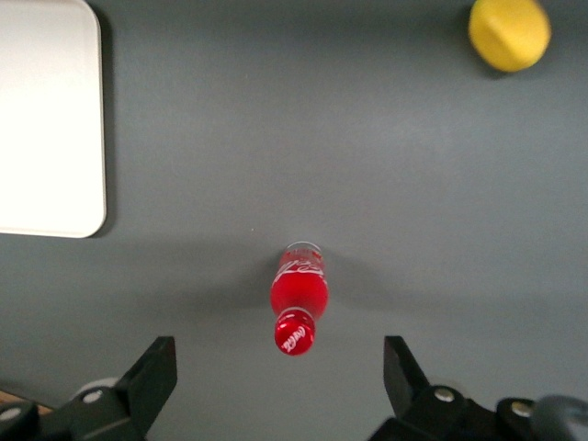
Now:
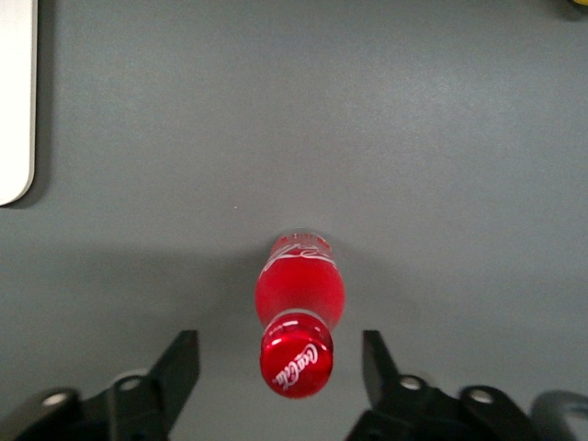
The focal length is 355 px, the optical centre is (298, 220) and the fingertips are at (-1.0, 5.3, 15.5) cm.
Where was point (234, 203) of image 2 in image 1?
[251, 226]
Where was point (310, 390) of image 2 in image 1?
[301, 350]
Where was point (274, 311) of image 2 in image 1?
[281, 308]
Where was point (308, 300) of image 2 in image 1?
[301, 302]
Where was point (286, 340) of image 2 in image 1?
[288, 325]
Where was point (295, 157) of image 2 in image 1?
[295, 191]
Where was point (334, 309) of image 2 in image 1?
[319, 305]
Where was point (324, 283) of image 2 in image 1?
[312, 290]
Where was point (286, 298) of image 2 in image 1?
[288, 300]
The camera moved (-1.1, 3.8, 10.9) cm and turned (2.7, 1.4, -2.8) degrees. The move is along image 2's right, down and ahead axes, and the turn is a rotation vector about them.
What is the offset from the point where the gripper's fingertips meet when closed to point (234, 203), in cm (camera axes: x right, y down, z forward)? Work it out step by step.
Same point in image 1: (251, 226)
Lens distortion: small
Without the rotation = (251, 226) rotated by (-2.7, -1.4, 2.8) degrees = (241, 240)
Shift in y = 240 - 203 = 37 px
Pixels from centre = 240 - 220 = 20 px
Depth = (focal length * move down - pixels from centre * move ahead) / shift = (355 * 3.8 - 20 * 10.9) / 37 = (1349 - 218) / 37 = 1131 / 37 = 30.6 cm
Right of the camera = (x - centre x) * depth / focal length = (234 - 298) * 30.6 / 355 = -5.5 cm
Down from the camera = (y - centre y) * depth / focal length = (203 - 220) * 30.6 / 355 = -1.5 cm
From the fingertips = (right, down, depth) - fingertips = (-5.5, -1.5, 30.6) - (-1.0, 5.3, 15.5) = (-4.5, -6.8, 15.1) cm
Between the fingers? no
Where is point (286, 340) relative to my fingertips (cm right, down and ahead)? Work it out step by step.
Same point in image 1: (288, 325)
Lens distortion: small, but the point shifts too little to triangulate reliably
Depth ≈ 13.6 cm
Right of the camera = (x - centre x) * depth / focal length = (286 - 298) * 13.6 / 355 = -0.5 cm
Down from the camera = (y - centre y) * depth / focal length = (340 - 220) * 13.6 / 355 = 4.6 cm
From the fingertips = (right, down, depth) - fingertips = (-0.5, 4.6, 13.6) - (-1.0, 5.3, 15.5) = (0.5, -0.7, -1.9) cm
Between the fingers? yes
